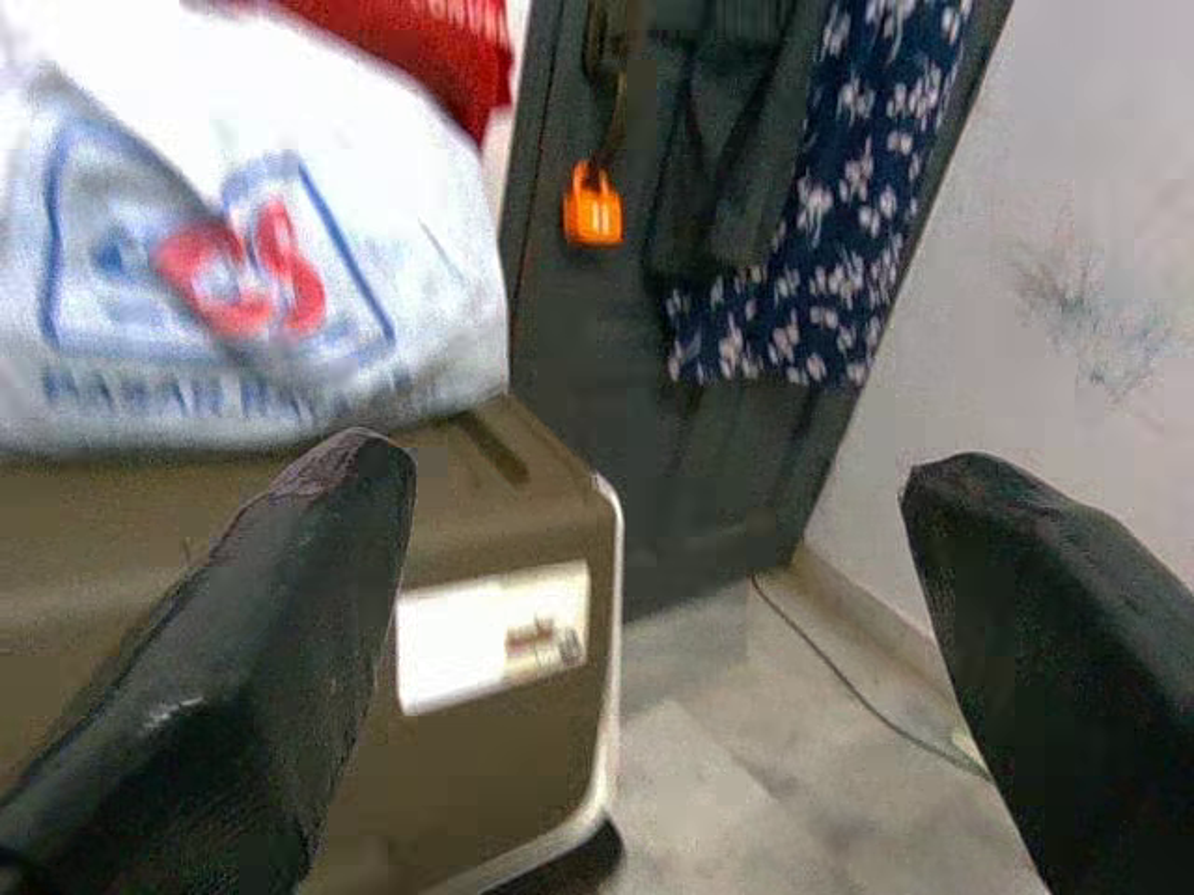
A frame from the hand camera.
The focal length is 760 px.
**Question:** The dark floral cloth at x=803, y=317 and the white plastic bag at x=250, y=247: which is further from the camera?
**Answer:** the dark floral cloth

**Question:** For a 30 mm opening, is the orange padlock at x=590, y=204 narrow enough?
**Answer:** no

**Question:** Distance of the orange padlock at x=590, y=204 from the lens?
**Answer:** 83.7 cm

